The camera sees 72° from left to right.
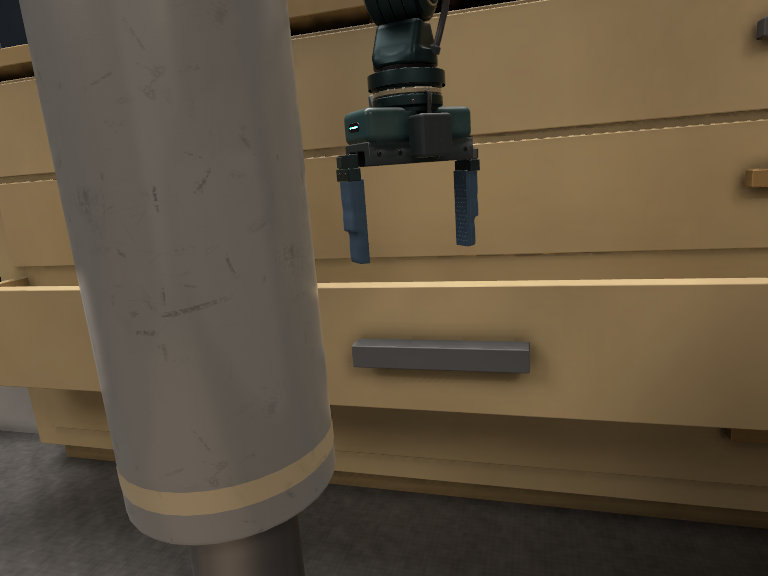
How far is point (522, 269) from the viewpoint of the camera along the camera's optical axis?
31.30 inches

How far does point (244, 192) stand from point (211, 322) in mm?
58

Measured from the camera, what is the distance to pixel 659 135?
2.292ft

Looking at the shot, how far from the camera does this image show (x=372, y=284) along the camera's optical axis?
68.7 centimetres

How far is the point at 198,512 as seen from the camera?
0.244 metres

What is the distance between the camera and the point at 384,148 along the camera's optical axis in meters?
0.447

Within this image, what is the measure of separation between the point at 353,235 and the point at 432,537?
1.988ft

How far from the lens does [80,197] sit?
0.219m

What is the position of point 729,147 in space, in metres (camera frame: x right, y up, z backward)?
(0.448, 0.182, -0.680)

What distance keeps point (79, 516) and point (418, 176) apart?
0.882 m

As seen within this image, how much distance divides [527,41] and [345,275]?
0.439 meters

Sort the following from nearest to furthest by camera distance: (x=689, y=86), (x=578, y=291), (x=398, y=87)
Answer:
(x=398, y=87), (x=578, y=291), (x=689, y=86)

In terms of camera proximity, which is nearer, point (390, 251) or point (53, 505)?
point (390, 251)

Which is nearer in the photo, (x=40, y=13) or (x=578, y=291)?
(x=40, y=13)

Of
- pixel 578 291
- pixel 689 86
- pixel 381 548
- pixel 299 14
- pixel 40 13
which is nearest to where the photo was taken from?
pixel 40 13

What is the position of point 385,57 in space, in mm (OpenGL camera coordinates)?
(1, 198, -450)

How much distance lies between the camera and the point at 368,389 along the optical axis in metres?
0.711

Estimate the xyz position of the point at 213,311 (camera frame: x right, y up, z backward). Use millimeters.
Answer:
(-74, -10, -226)

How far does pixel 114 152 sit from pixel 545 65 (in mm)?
654

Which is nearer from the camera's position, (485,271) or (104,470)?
(485,271)

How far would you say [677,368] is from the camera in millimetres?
596

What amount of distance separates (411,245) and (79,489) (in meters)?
0.854

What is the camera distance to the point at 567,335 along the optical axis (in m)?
0.621
